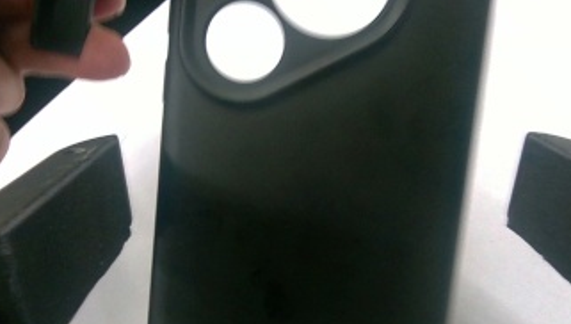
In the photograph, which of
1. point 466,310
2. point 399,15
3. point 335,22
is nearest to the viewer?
point 399,15

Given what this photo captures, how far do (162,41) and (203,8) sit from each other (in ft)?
0.974

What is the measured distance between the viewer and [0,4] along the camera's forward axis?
0.117m

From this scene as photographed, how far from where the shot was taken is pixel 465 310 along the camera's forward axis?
14.2cm

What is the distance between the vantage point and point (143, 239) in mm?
233

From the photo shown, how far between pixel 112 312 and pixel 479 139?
0.683ft

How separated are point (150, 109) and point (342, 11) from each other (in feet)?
0.547

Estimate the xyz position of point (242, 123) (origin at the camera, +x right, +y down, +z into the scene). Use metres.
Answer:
(-0.010, -0.009, 0.093)

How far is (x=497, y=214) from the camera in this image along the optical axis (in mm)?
155

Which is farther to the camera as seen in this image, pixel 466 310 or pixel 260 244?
pixel 466 310

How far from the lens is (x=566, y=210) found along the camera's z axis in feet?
0.244

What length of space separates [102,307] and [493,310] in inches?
7.72

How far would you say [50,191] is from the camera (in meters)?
0.064

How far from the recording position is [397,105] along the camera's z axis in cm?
9.0

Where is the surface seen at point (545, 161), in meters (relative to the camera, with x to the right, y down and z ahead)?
(0.053, 0.000, 0.078)

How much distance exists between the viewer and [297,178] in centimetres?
9.3

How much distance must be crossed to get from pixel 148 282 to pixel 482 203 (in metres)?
0.173

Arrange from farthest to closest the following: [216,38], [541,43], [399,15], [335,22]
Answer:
[216,38] → [335,22] → [541,43] → [399,15]

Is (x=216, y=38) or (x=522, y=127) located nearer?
(x=522, y=127)

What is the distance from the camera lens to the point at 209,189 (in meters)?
0.095

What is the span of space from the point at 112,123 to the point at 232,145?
26.2 centimetres

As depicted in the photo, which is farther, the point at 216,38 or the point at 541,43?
the point at 216,38

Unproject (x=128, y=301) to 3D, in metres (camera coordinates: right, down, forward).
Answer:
(-0.085, 0.076, 0.212)
